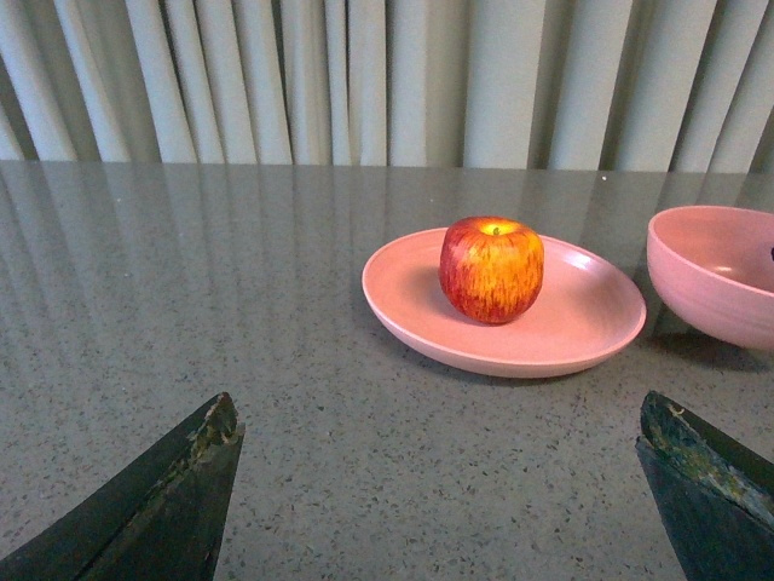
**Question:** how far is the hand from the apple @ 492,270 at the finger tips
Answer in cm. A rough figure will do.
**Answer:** 21cm.

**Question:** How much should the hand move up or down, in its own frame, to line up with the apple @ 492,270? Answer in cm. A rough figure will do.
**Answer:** 7cm down.

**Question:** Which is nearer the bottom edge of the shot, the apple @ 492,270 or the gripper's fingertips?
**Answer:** The gripper's fingertips.

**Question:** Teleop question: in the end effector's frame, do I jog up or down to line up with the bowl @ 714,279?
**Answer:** Down.

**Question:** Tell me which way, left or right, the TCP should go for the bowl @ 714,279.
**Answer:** Right.

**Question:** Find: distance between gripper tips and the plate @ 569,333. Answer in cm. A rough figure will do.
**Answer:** 25cm.

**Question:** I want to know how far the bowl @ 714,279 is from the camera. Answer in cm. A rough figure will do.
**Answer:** 27cm.

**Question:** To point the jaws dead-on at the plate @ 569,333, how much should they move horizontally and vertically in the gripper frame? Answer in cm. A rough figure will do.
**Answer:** 12cm right and 12cm down.

